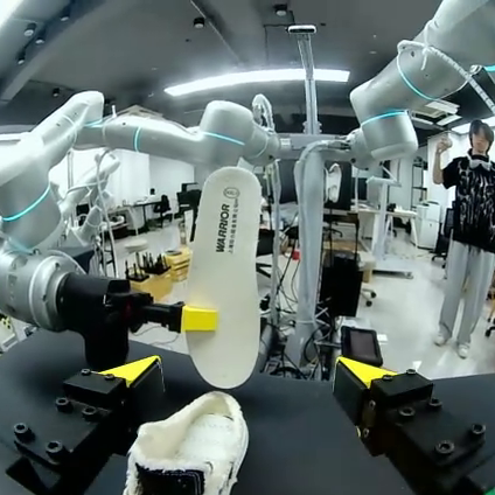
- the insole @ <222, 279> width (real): 7 centimeters
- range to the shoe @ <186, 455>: 21 centimeters
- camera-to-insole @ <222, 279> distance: 26 centimeters
